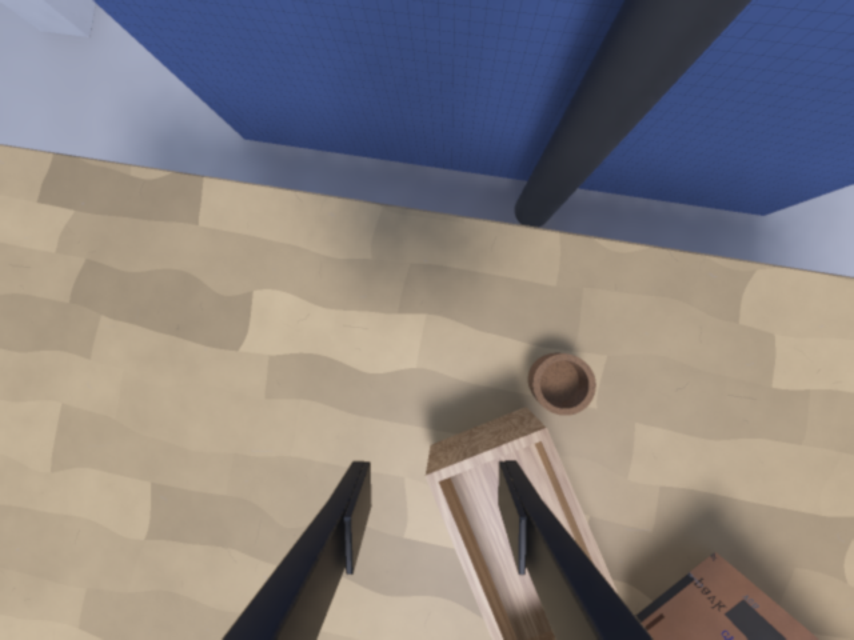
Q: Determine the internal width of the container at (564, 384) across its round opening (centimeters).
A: 3 centimetres
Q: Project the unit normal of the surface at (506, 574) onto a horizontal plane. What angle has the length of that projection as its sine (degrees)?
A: 0°
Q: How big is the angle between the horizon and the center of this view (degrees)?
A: 86°
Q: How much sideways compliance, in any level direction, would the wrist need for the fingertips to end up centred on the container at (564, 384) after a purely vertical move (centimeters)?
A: 8 centimetres
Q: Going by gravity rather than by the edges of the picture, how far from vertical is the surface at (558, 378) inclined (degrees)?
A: 90°
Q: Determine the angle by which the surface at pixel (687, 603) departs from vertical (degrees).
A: 0°
